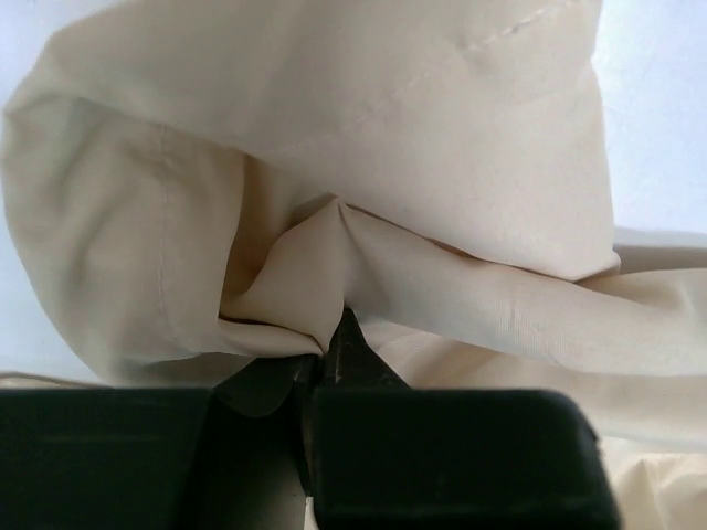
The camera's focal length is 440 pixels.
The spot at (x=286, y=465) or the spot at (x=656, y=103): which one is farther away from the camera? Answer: the spot at (x=656, y=103)
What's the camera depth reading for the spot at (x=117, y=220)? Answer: approx. 11.1 centimetres
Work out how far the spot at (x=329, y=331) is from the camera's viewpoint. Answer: approx. 11.6 centimetres
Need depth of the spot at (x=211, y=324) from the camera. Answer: approx. 10.9 centimetres
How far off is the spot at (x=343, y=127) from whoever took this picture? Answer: approx. 10.2 centimetres
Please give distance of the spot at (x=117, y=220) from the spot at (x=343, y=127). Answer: approx. 6.2 centimetres
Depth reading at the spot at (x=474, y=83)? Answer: approx. 9.8 centimetres
